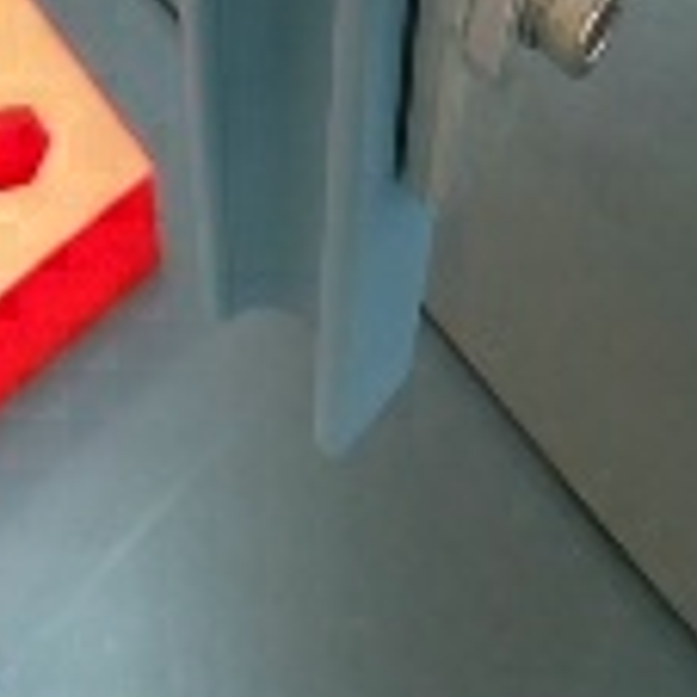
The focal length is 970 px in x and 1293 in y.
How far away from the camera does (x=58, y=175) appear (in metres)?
0.370

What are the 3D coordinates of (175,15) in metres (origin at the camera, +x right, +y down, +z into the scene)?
(-0.088, -0.128, 0.477)

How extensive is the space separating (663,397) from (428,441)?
0.091 m

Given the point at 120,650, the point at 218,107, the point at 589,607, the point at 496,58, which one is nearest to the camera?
the point at 496,58

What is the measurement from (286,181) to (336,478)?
231 millimetres

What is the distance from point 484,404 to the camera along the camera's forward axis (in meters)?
0.406

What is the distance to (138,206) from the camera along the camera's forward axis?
1.258ft

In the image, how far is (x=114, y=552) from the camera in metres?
0.368

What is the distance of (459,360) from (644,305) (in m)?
0.081

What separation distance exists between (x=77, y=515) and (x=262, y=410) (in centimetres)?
7.9

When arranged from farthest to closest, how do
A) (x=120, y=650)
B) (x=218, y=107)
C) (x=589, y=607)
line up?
(x=589, y=607)
(x=120, y=650)
(x=218, y=107)

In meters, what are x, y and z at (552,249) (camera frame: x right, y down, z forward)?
(0.080, -0.030, 0.383)

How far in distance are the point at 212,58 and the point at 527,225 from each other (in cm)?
25.9

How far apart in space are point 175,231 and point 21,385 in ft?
0.276

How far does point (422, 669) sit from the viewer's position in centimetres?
36.2

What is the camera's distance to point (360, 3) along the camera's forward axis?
0.380ft

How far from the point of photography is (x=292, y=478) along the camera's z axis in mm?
386

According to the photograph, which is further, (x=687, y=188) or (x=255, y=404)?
(x=255, y=404)

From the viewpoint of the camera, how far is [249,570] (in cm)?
37.0

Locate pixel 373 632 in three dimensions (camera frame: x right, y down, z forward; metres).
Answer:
(0.009, 0.078, 0.365)

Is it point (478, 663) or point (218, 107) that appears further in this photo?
point (478, 663)

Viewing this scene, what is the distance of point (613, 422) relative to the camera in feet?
1.237

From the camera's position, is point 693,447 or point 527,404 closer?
point 693,447
